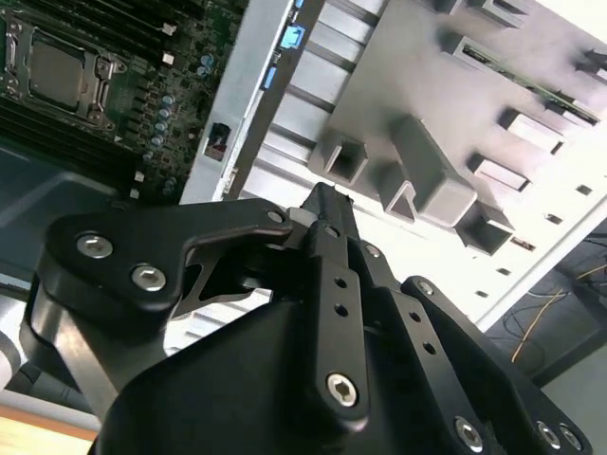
Pick the farther one: point x=482, y=134 or point x=253, y=344. point x=482, y=134
Checking: how far is point x=138, y=245 from my camera right now, in inches? 3.2
What's the depth of point x=465, y=88 in this frame, in inches? 12.8
From where this photo was taken, how far away is point x=341, y=35, in inches? 12.3
